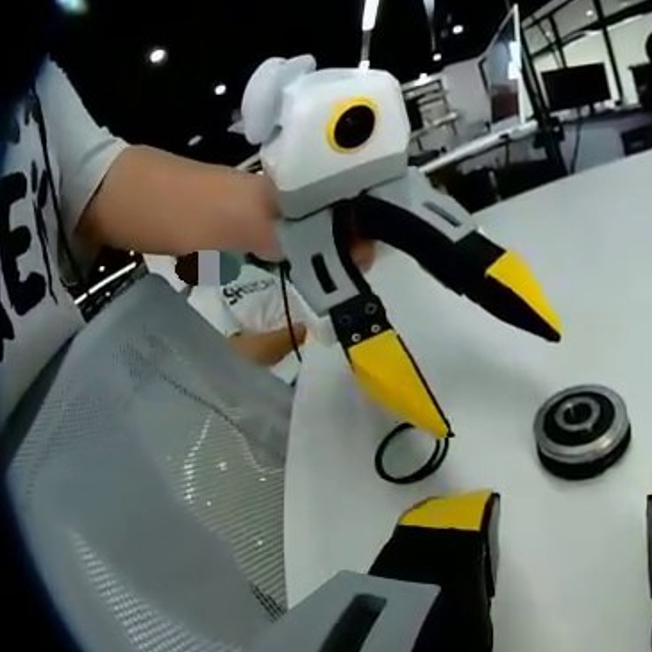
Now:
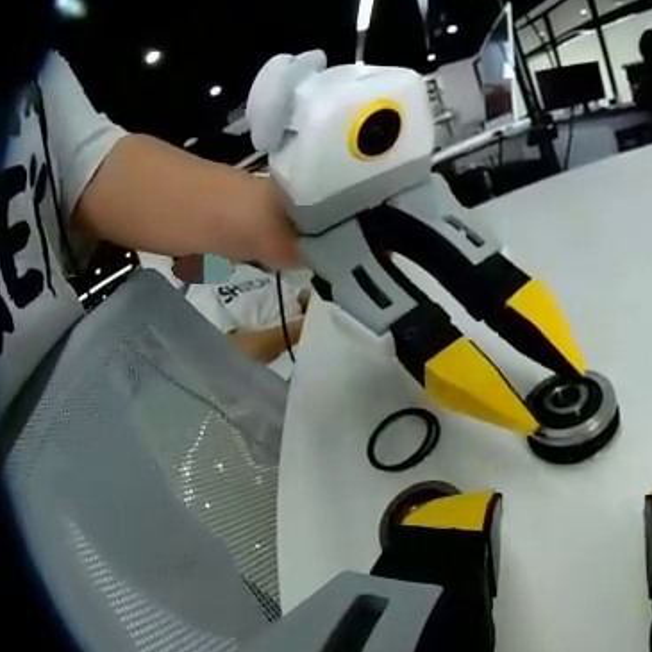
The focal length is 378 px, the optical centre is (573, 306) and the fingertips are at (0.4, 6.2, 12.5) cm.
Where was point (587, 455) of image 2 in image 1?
[598, 472]
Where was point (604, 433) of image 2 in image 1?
[616, 450]
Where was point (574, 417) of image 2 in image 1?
[586, 434]
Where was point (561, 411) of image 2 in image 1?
[573, 428]
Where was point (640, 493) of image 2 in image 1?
[643, 495]
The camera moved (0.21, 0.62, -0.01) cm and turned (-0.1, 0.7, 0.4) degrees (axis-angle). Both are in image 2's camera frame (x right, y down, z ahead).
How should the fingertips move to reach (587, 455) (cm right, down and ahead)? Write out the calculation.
Match in image 1: (598, 472)
Lens distortion: too large to triangulate
Estimated depth ≈ 15.1 cm
Right of the camera ≈ 0.6 cm
Down from the camera ≈ 6.3 cm
From the fingertips = (right, down, depth) - fingertips = (0.6, 6.3, 15.1) - (0.4, 6.2, 12.5) = (0.2, 0.1, 2.6) cm
Would the fingertips close on that exact spot? no
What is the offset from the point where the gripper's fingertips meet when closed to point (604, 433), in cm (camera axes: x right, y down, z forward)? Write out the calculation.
Match in image 1: (616, 450)
Lens distortion: too large to triangulate
Estimated depth ≈ 15.0 cm
Right of the camera ≈ 1.3 cm
Down from the camera ≈ 5.3 cm
From the fingertips = (right, down, depth) - fingertips = (1.3, 5.3, 15.0) - (0.4, 6.2, 12.5) = (0.9, -0.9, 2.5) cm
Would the fingertips close on that exact spot? no
